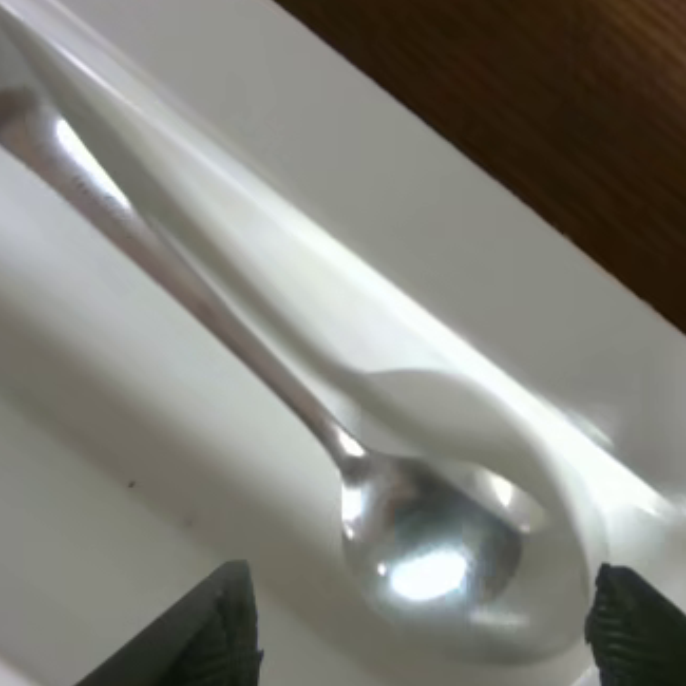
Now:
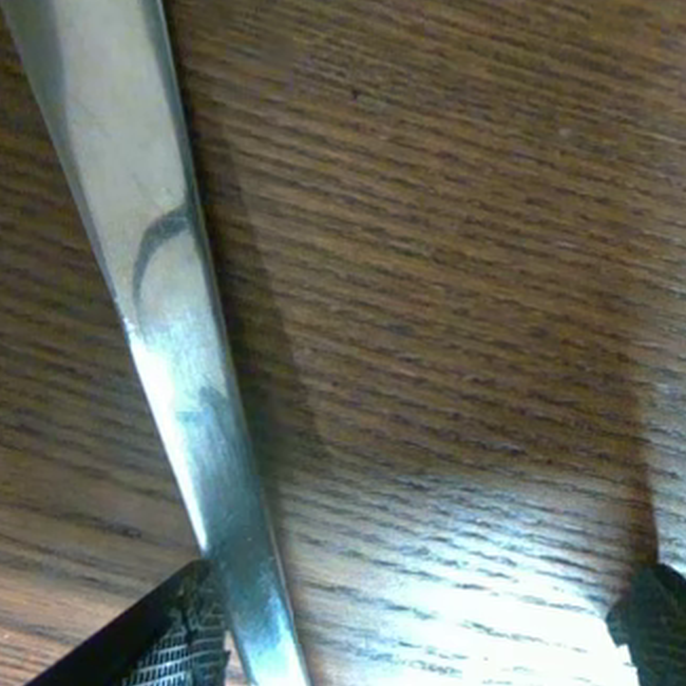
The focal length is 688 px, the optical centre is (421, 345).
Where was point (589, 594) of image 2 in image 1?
out of view
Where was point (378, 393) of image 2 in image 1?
out of view
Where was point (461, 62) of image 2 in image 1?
out of view
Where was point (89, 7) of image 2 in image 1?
out of view
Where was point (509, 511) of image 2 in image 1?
out of view
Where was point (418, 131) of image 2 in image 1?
out of view
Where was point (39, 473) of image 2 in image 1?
out of view
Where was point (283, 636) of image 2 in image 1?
out of view
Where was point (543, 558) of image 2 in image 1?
out of view
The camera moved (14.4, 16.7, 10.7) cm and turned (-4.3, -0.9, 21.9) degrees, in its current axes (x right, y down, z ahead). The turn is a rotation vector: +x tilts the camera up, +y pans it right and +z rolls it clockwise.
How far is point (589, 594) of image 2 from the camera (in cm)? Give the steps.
In image 1: out of view, so can't triangulate
Depth ~ 9.8 cm
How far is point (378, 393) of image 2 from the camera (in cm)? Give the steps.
In image 1: out of view, so can't triangulate
Depth ~ 9.0 cm
